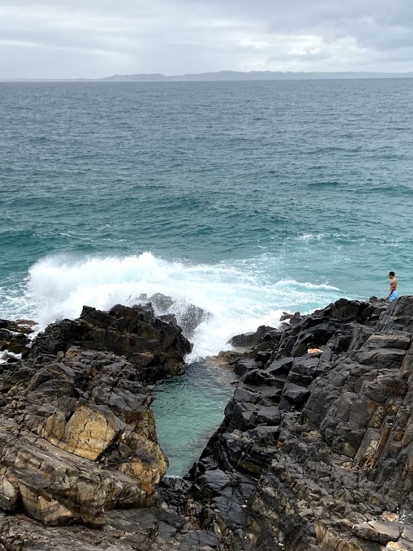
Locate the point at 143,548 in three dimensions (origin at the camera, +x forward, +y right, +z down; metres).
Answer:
(16.90, -1.76, 7.68)

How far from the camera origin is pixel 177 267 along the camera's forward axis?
48.3 meters

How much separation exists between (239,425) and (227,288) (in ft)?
66.0

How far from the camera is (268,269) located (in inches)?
1955

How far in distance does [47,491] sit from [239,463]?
7.91 metres

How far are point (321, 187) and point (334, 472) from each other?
206ft

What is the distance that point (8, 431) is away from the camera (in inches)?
736

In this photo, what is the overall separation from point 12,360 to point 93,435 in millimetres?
14183

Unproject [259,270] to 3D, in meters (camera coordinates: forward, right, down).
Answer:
(49.20, 4.22, -0.33)

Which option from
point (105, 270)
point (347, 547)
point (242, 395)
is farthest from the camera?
point (105, 270)

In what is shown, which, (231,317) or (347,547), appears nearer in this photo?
(347,547)

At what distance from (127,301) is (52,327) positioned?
970 centimetres

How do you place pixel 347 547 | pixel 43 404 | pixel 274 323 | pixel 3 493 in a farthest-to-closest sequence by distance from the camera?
pixel 274 323, pixel 43 404, pixel 3 493, pixel 347 547

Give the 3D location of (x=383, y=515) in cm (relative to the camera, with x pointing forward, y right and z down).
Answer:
(1611, 474, 641)

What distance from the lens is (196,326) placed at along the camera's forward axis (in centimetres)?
3831

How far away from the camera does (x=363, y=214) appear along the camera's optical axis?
218 feet

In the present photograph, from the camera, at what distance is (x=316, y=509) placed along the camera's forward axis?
17.7 m

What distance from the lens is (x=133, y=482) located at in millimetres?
19242

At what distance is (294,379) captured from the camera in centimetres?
2607

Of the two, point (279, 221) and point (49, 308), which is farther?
point (279, 221)

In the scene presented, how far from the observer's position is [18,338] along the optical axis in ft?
115

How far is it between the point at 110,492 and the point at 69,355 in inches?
370

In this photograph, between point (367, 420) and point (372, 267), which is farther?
point (372, 267)
